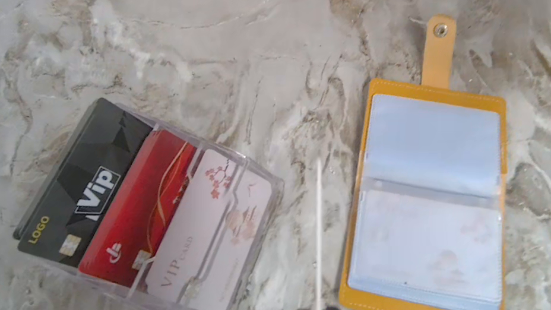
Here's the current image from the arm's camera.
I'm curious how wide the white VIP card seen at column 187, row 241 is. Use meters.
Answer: Looks like 0.029m.
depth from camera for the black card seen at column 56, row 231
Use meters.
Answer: That's 0.243m.
